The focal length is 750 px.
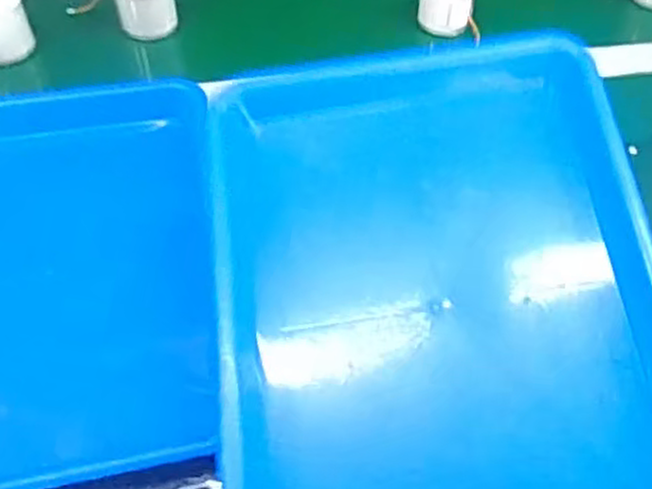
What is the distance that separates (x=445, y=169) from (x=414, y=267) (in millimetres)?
70

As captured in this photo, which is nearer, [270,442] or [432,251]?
[270,442]

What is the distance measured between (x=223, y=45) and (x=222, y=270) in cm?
40.7

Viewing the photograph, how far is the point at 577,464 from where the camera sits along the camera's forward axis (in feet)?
1.317

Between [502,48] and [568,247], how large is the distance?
14.5cm

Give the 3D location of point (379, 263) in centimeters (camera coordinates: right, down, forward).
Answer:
(3.6, 1.2, 47.7)

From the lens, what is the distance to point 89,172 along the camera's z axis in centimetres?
66.3

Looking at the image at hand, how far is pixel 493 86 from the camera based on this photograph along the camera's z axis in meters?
0.488

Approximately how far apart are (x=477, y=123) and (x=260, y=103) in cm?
14.4

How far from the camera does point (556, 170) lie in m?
0.462

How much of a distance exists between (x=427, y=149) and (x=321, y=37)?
347 millimetres

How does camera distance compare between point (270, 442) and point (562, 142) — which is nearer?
point (270, 442)

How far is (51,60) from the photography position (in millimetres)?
734

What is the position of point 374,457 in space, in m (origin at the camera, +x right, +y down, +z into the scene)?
(0.029, 0.117, 0.419)

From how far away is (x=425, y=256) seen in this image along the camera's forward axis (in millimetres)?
475

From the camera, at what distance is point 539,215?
459 mm

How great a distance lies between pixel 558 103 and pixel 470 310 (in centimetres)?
14.6

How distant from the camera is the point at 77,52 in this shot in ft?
2.429

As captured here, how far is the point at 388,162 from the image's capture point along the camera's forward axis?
496 mm

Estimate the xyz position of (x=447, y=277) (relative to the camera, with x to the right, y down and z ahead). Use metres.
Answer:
(0.078, 0.020, 0.467)
